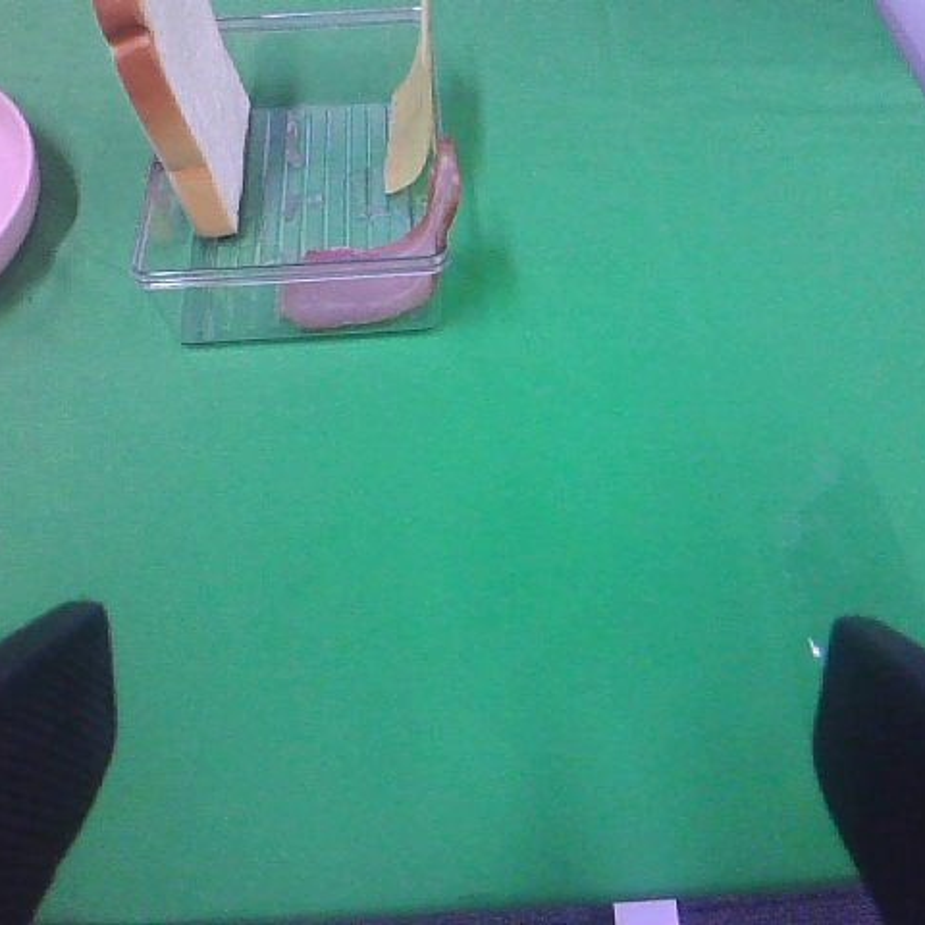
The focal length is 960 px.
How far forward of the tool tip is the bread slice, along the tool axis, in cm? 34.3
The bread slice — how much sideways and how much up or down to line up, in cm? left 12.1 and up 7.2
